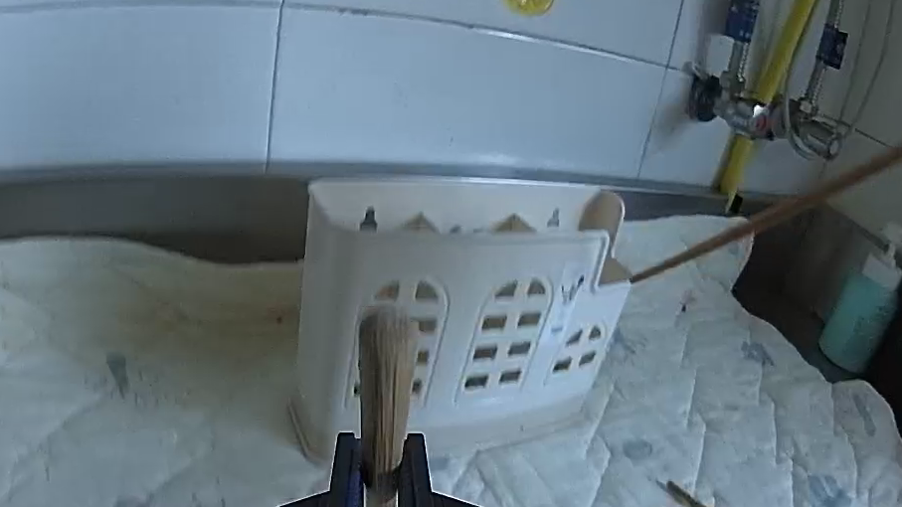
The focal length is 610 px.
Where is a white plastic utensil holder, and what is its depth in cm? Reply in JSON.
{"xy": [466, 328], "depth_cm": 30.5}
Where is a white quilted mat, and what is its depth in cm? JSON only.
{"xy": [79, 449], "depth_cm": 30.3}
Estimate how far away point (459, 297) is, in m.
0.29
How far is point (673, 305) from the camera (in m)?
0.55
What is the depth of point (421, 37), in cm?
39.7
